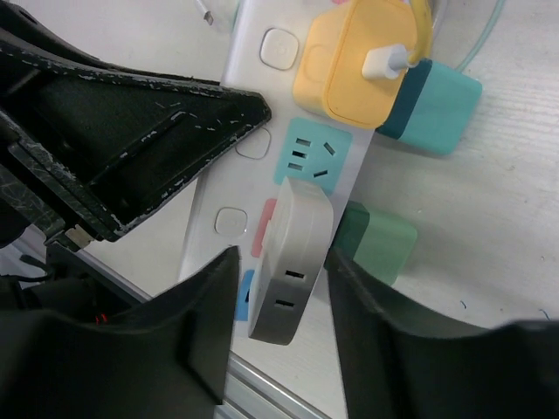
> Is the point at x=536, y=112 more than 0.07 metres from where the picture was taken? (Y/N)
Y
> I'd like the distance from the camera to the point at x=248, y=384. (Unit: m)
approximately 0.299 metres
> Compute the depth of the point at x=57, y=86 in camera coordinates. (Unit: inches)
approximately 4.9 inches
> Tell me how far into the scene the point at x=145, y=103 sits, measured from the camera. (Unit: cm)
approximately 13.3 centimetres
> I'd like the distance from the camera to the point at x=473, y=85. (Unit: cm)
approximately 17.1 centimetres
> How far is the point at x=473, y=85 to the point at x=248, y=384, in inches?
approximately 11.0 inches
